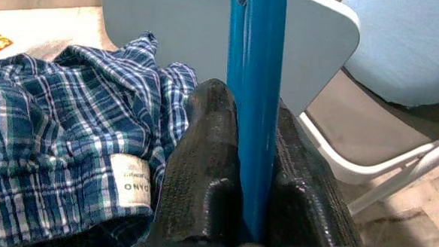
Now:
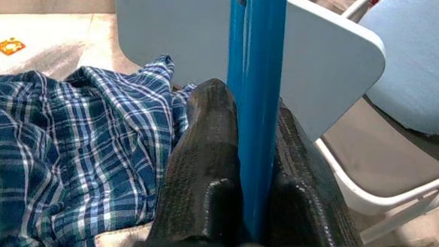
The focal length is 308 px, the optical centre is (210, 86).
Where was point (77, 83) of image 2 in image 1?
[66, 63]
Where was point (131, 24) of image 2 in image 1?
[116, 11]
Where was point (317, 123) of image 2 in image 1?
[300, 97]
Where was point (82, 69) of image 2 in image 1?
[69, 48]
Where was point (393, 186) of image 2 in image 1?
[375, 155]
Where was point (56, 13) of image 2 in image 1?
[42, 9]
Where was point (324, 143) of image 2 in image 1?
[308, 117]
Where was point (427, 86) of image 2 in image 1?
[405, 60]
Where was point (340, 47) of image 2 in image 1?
[317, 22]
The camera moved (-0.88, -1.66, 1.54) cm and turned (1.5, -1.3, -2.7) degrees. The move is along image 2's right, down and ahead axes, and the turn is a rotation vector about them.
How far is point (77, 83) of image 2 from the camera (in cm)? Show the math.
Same point in image 1: (66, 63)
Lens distortion: small
With the camera's turn undone = (66, 63) rotated by (-1.5, 1.3, 2.7) degrees = (76, 65)
Parallax in y = 65 − 83 = -18 px
Pixels from centre = 65 − 86 = -21 px
Depth = (focal length × move down − pixels from centre × move ahead) / parallax = (308 × (-1.66) − (-21) × 1.54) / (-18) = (-511.28 − (-32.34)) / (-18) = -478.94 / (-18) = 26.6 cm
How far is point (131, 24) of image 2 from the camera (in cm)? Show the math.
Same point in image 1: (116, 11)
Lens distortion: small
With the camera's turn undone = (116, 11) rotated by (-1.5, 1.3, 2.7) degrees = (128, 16)
Parallax in y = 16 − 24 = -8 px, too small to triangulate
Depth ≈ 47.2 cm
